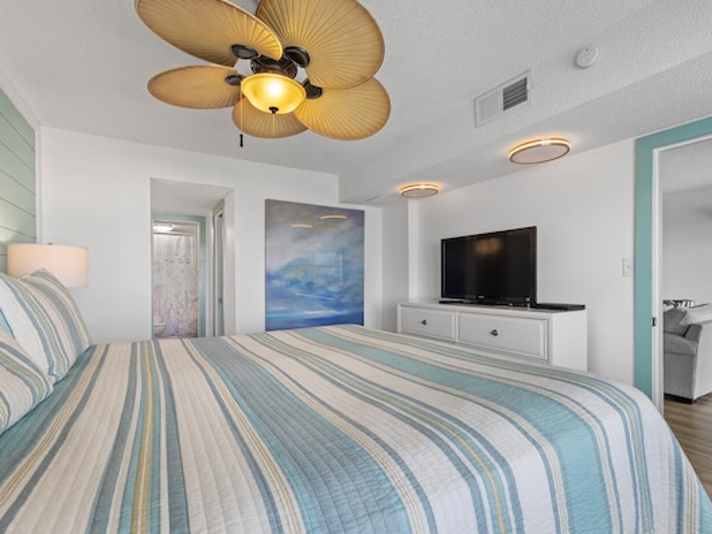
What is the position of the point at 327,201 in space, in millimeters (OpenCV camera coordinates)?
(-345, -781, 4105)

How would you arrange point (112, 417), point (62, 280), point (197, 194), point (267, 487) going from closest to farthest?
point (267, 487) → point (112, 417) → point (62, 280) → point (197, 194)

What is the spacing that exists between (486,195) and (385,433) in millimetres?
3071

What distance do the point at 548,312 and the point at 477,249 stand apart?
97 centimetres

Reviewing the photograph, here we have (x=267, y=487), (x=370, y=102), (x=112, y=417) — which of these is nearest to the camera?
(x=267, y=487)

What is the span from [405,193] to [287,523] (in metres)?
3.28

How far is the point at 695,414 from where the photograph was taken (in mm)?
2693

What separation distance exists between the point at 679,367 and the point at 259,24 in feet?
12.9

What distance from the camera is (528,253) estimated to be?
2819 millimetres

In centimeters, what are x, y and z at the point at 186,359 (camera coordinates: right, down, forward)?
(-75, 41, 149)

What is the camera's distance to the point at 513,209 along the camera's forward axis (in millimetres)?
3150

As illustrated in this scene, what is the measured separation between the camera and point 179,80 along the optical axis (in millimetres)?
1481

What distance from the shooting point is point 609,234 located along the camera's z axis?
8.17 feet

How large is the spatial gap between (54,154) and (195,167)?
3.49 feet

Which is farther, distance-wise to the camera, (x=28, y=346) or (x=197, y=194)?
(x=197, y=194)

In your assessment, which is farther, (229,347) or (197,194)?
(197,194)

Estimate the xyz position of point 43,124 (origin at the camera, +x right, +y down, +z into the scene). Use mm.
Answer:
(-2472, -1126, 2670)

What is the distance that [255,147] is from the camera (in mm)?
3243

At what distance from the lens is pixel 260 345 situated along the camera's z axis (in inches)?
71.7

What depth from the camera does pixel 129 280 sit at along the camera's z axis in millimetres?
2988

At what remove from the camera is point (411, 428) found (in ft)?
2.55

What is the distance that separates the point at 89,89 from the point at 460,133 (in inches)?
99.6

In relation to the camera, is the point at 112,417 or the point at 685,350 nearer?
the point at 112,417
